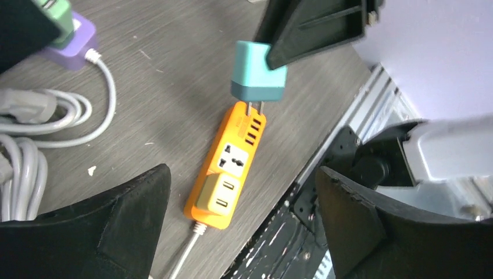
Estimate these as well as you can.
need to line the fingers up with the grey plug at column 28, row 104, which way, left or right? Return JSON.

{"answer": "left"}

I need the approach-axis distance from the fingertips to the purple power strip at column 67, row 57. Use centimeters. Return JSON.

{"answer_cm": 14.1}

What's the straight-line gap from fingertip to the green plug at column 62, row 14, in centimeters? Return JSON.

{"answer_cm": 21.0}

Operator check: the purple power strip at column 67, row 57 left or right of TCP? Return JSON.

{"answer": "left"}

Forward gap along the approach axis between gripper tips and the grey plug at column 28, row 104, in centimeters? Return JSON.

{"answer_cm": 7.7}

